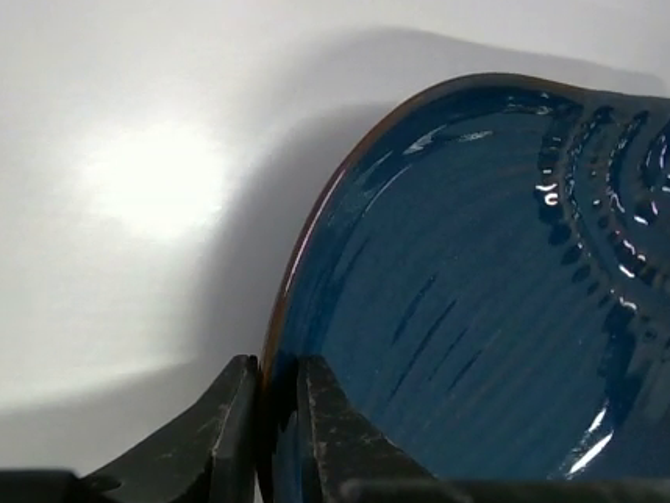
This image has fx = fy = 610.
**Tell me the distance between the camera and point x=664, y=63. Round it. Say it as you would aloud.**
Nine inches

**Compute the depth of point x=498, y=75 in camera coordinates. Round it. Say it as you would aloud.**
Seven inches

**Where in the image can you see a plate? It may not be in the frame, in which case answer 'none'.**
x=516, y=292

